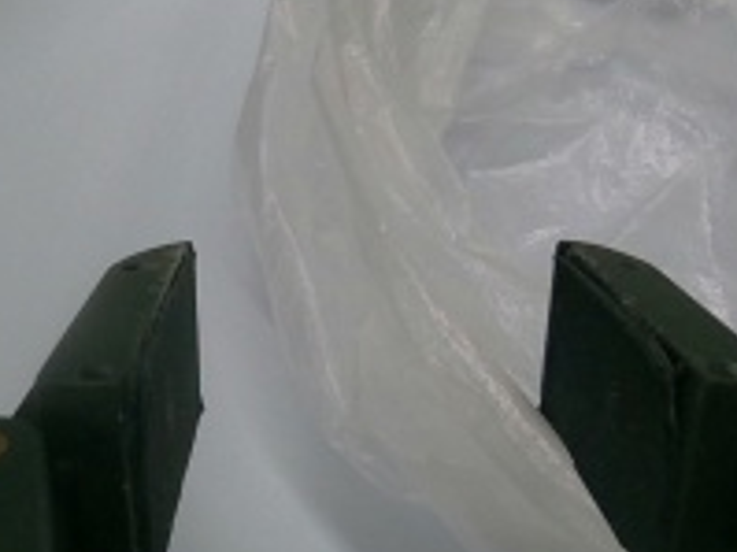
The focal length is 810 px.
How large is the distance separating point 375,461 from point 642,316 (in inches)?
3.64

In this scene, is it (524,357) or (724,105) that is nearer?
(524,357)

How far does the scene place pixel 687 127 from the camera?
0.656ft

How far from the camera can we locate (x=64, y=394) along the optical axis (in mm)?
70

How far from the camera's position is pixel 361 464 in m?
0.167

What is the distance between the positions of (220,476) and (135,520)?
101mm

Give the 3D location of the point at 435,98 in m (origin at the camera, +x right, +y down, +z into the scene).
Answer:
(0.017, -0.047, 0.213)

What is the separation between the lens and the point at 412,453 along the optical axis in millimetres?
163

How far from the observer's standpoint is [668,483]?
0.077 m

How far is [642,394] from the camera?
0.267 feet

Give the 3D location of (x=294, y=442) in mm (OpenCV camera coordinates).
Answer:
(-16, 36, 172)

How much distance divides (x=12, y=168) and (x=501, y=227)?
0.465ft

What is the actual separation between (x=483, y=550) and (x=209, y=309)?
0.278ft

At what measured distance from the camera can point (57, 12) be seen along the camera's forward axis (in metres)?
0.267

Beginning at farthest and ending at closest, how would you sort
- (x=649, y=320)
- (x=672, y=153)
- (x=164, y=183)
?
(x=164, y=183) → (x=672, y=153) → (x=649, y=320)

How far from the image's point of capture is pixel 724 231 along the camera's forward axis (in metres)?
0.183

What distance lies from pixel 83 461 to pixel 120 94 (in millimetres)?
191

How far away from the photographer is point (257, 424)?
17.6 cm

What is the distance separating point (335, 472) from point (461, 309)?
0.044 m

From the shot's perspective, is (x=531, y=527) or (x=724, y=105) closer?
(x=531, y=527)

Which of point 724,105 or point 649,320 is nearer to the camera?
point 649,320

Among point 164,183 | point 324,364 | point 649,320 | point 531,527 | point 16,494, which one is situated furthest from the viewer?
point 164,183

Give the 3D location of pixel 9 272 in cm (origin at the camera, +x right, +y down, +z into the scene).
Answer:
(-9.6, -0.1, 20.9)
